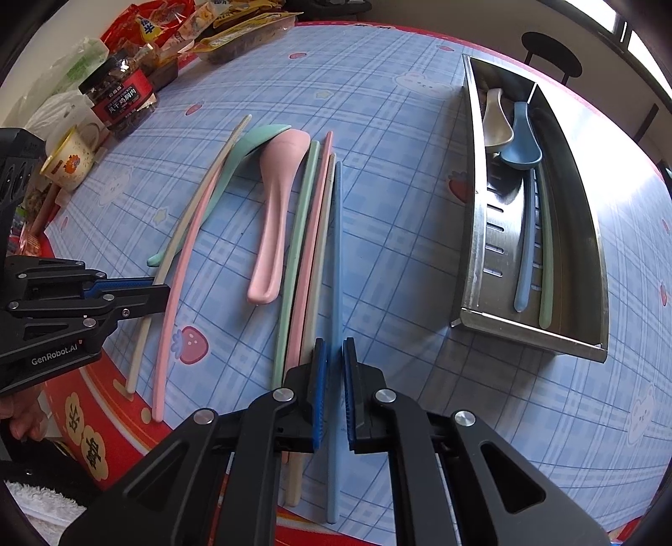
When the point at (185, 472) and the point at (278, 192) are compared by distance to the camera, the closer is the point at (185, 472).
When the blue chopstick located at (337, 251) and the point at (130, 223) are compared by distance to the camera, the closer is the blue chopstick located at (337, 251).
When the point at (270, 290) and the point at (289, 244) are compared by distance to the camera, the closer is the point at (270, 290).
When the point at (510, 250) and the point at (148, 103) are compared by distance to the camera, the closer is the point at (510, 250).
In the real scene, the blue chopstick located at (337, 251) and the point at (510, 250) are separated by 11.1 cm, point to point.
